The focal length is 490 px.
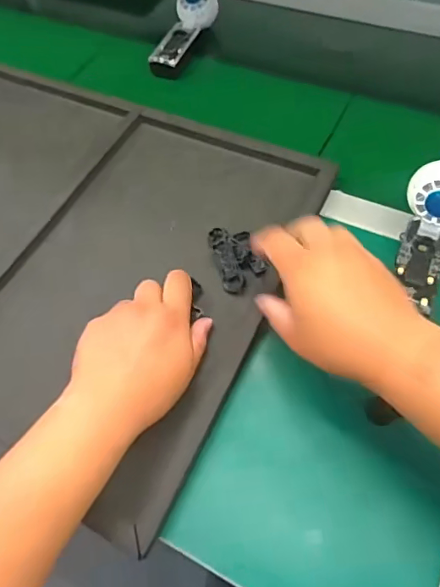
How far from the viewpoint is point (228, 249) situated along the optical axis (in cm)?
50.8

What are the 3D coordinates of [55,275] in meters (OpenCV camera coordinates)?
(-0.180, -0.021, 0.540)

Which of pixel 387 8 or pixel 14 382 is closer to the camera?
pixel 14 382

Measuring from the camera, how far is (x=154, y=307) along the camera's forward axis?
1.400ft

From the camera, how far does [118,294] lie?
0.543 m

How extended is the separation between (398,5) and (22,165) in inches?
25.92

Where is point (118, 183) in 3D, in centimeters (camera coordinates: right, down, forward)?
(-12.3, -13.3, 57.9)

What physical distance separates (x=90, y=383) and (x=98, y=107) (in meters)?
0.420

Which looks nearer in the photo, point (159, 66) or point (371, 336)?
point (371, 336)

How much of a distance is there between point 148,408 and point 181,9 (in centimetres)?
62.4

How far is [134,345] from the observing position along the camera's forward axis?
16.02 inches

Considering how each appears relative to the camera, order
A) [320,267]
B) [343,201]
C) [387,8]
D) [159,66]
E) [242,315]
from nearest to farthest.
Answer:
[320,267] → [242,315] → [343,201] → [159,66] → [387,8]

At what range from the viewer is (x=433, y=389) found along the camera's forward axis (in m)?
0.309

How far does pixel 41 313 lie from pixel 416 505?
391 mm

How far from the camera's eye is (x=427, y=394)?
0.311 m

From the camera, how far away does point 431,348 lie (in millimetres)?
317

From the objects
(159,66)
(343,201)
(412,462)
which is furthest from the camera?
(159,66)

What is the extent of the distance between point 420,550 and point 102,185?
1.551 ft

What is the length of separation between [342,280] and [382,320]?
42 millimetres

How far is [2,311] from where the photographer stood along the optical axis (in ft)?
1.697

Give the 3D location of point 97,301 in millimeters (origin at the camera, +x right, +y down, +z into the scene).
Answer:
(-133, 6, 540)

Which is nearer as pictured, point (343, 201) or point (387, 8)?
point (343, 201)

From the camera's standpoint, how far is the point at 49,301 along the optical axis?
20.93 inches
